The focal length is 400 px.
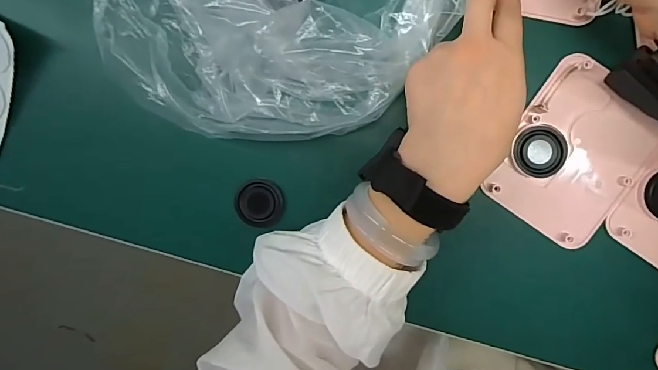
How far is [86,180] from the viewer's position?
0.480 m

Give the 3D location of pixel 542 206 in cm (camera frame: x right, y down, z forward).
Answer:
(16.6, 1.6, 29.4)

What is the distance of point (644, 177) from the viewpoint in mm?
277

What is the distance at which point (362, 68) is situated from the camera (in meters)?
0.261

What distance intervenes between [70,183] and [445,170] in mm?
417

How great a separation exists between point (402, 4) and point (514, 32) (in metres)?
0.081

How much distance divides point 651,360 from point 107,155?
57.4 cm

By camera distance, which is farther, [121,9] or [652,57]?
[121,9]

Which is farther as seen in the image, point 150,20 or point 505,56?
point 150,20

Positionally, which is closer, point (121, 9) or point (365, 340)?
point (365, 340)

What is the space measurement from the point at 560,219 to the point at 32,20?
0.459 m

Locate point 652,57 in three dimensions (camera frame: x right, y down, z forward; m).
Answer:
(0.193, -0.076, 0.217)

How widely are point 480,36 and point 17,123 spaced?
1.264 ft

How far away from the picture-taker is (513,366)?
1.310 ft

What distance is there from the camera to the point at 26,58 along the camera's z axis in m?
0.349

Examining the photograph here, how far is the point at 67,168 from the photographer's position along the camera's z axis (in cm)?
44.6

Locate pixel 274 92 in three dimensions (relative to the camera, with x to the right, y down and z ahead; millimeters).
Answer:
(-35, -61, 265)

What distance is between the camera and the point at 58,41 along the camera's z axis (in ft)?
1.217

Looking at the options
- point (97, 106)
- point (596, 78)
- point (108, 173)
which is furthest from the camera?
point (108, 173)

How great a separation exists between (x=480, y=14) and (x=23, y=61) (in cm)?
35.9

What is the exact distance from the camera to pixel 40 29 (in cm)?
35.3

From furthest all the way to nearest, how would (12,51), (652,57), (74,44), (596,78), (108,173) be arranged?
(108,173)
(74,44)
(12,51)
(596,78)
(652,57)

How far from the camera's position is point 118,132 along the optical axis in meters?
0.488
